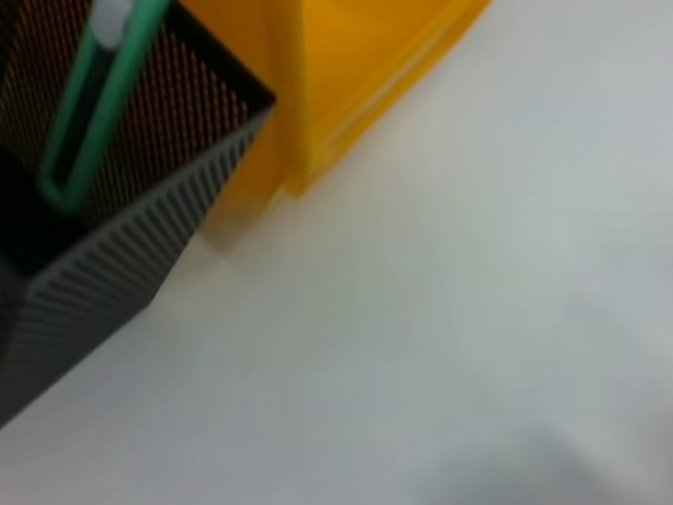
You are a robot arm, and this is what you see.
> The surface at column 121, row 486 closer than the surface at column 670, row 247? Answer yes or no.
Yes.
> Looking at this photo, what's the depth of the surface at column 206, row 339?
0.299 meters.
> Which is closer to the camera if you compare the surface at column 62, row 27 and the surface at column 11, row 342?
The surface at column 11, row 342.
